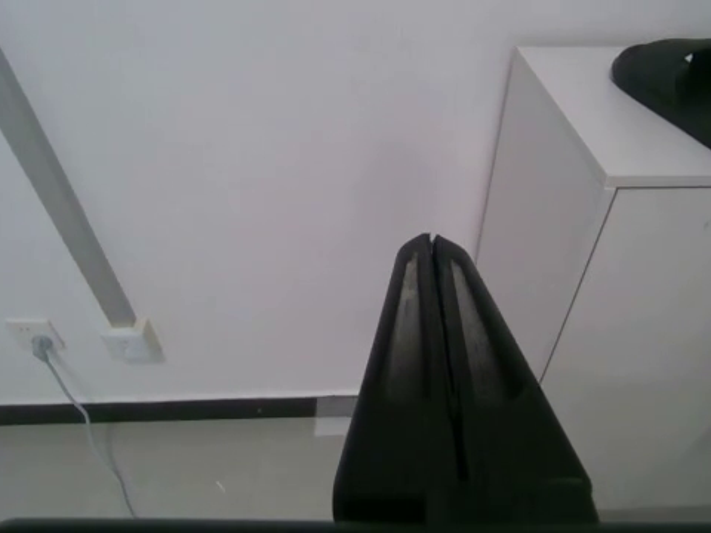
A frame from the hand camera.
Need the closer of the cabinet @ (572, 117) and pixel (673, 502) to the camera.
the cabinet @ (572, 117)
which is nearer, pixel (353, 280) or pixel (154, 406)
pixel (353, 280)
What's the straight distance from pixel (673, 502) over to the cabinet @ (572, 117)? [centimeters] A rough figure will do.
77cm
